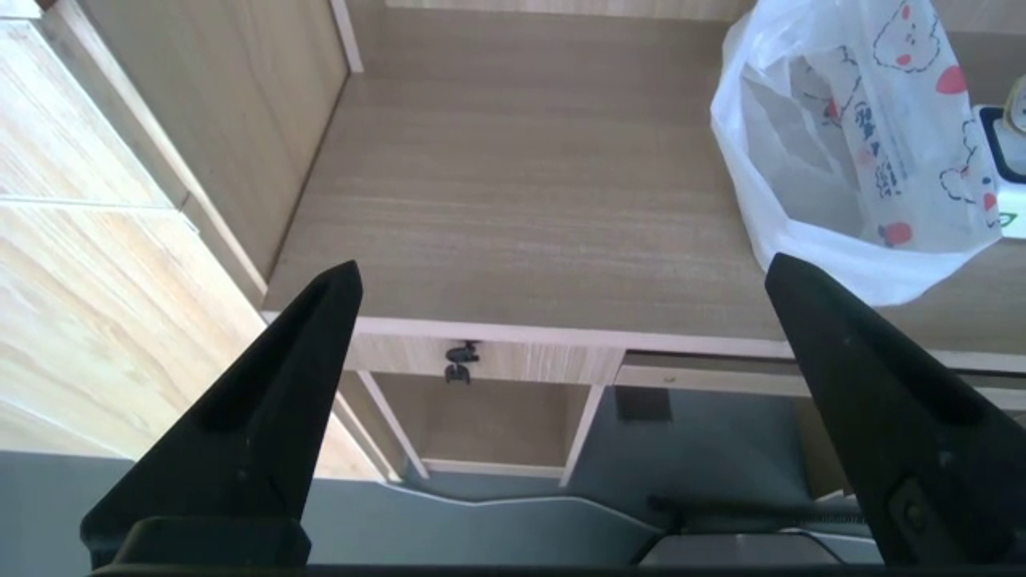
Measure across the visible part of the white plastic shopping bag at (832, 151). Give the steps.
Real span ≈ 18.8 cm
Edge pixels: (735, 184), (969, 105)
Span in the image = √((969 − 735)² + (184 − 105)²) = 247 px
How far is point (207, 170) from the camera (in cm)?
36.4
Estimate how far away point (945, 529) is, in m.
0.08
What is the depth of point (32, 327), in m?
0.52
